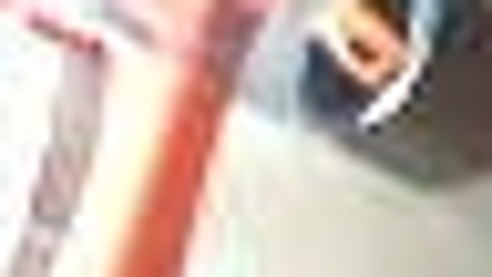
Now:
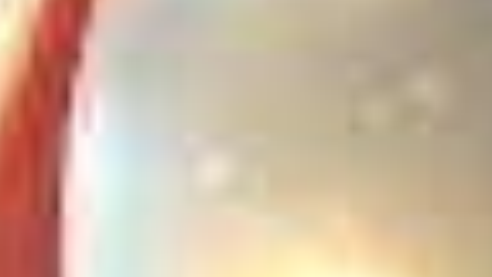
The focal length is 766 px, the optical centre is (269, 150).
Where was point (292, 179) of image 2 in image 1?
out of view
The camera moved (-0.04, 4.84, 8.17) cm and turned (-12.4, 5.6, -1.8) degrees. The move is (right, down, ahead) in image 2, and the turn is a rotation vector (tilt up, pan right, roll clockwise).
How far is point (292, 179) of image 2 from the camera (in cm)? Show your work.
In image 1: out of view, so can't triangulate
Depth ≈ 36.0 cm
